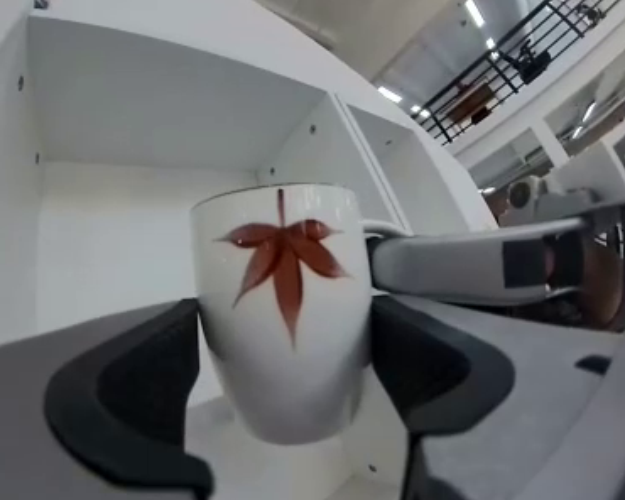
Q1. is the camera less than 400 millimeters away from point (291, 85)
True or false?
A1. True

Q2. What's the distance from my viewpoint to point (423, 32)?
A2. 3552 millimeters

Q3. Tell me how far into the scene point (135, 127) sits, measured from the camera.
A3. 272 millimeters

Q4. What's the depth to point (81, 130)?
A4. 232 millimeters

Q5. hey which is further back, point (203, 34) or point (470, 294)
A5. Point (203, 34)

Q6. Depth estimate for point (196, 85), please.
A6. 250 millimeters

